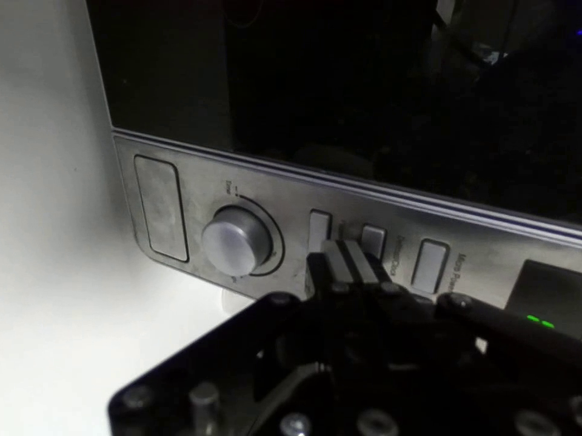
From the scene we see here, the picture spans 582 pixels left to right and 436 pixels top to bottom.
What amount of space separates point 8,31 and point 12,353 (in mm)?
138

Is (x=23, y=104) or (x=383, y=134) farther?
(x=23, y=104)

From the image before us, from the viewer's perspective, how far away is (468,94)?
0.13m

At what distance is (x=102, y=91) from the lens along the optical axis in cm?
20.4

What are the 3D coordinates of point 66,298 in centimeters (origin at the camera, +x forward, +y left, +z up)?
(21.7, 11.2, -4.0)

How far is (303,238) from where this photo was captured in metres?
0.18

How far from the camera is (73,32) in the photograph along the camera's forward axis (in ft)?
0.60

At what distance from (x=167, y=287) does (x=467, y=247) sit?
20.8 centimetres

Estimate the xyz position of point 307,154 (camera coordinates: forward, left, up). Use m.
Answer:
(0.159, -0.006, 0.023)

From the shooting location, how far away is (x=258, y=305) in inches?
4.65

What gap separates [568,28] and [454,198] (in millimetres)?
53

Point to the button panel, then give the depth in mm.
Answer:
(296,206), 173 mm

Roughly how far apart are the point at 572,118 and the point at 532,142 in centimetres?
1.1

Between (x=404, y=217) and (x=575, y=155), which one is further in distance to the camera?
(x=404, y=217)

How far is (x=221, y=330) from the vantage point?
10.6cm

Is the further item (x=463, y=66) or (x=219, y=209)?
(x=219, y=209)

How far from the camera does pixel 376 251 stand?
16.3 centimetres

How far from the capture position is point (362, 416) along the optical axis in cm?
7.6
